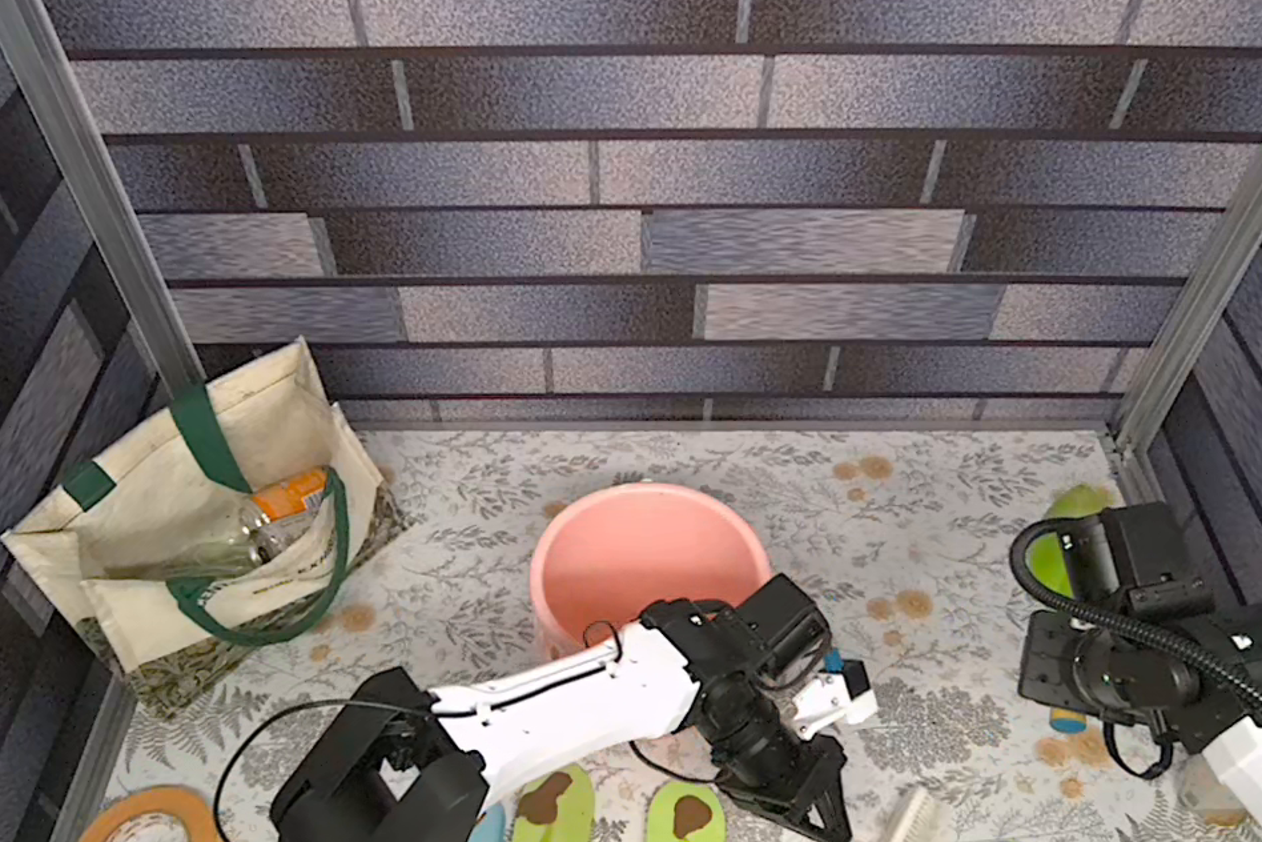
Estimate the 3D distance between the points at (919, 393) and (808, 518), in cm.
25.2
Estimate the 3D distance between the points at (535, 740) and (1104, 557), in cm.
36.0
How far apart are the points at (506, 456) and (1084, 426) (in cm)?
75.3
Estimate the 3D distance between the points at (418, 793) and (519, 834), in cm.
44.1
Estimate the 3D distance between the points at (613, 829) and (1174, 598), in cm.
53.7
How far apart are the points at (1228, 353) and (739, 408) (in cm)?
56.0
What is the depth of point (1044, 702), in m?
0.682
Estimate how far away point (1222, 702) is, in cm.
48.6
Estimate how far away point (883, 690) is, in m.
0.999
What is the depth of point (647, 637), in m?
0.634
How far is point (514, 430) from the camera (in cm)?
123.9
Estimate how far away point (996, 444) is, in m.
1.223
